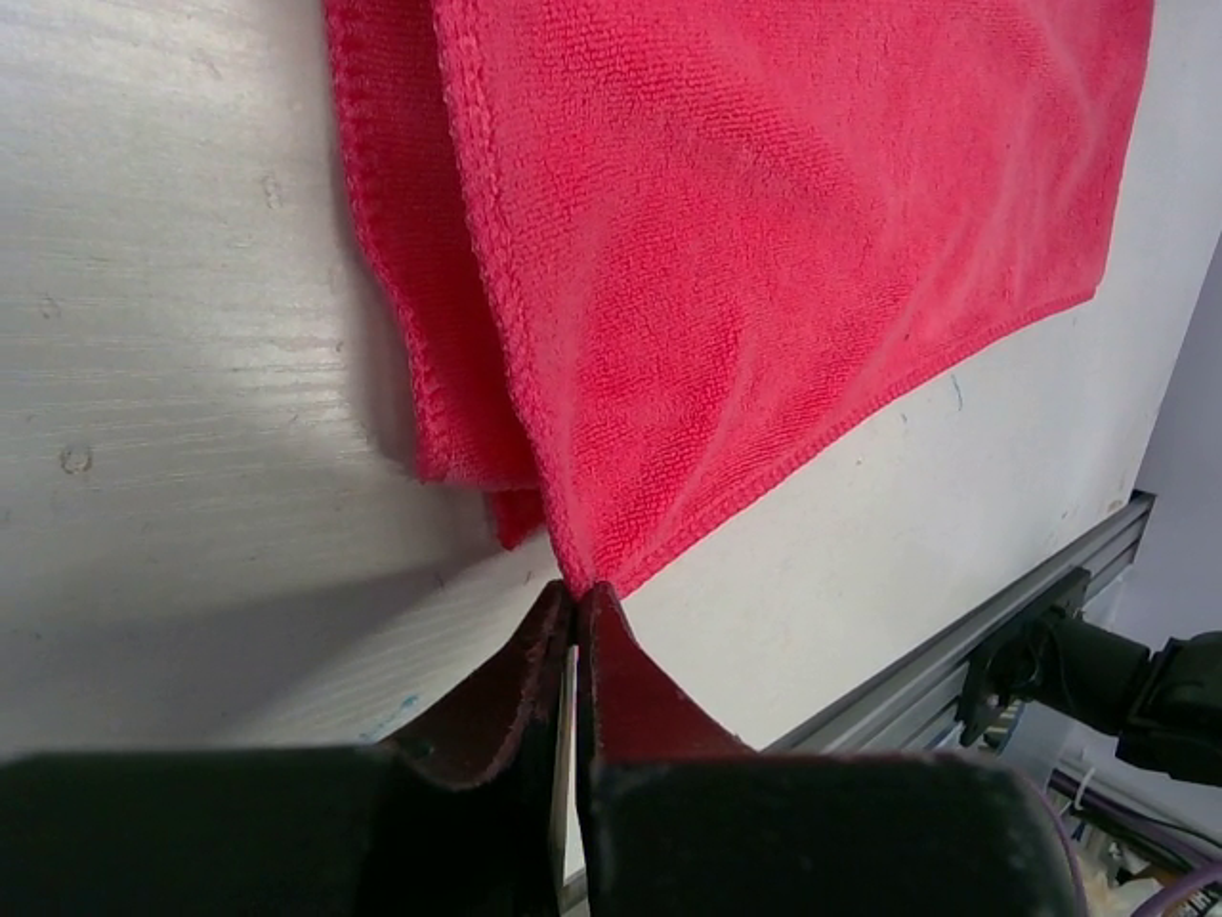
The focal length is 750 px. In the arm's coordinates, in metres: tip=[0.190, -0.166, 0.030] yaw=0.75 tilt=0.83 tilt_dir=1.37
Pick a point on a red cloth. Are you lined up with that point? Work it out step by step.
Red cloth: at (673, 234)
Spot straight below the gripper: (520, 548)
Offset right in the image ≈ 0.033 m
Offset up in the image ≈ 0.065 m
Image right, in the arm's axes = (cos(yaw), sin(yaw)) = (cos(0.75), sin(0.75)) = (0.732, 0.682)
Image up, in the arm's axes = (-sin(yaw), cos(yaw)) = (-0.682, 0.732)
Move = offset right × image right + offset up × image up = 0.033 × (0.732, 0.682) + 0.065 × (-0.682, 0.732) = (-0.020, 0.070) m
Goal = tip + move = (0.190, -0.166) + (-0.020, 0.070) = (0.170, -0.096) m
Length of the move = √((-0.020)² + 0.070²) = 0.073 m
Lined up (within 0.02 m)? 0.073 ≥ 0.02, so no
